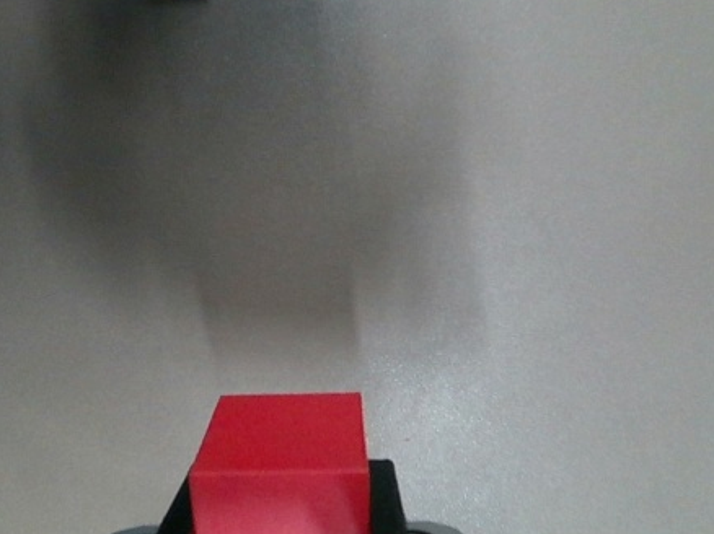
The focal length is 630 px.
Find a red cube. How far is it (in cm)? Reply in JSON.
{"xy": [281, 472], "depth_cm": 12.1}
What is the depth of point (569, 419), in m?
0.214
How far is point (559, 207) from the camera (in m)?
0.205
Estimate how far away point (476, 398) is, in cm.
21.4
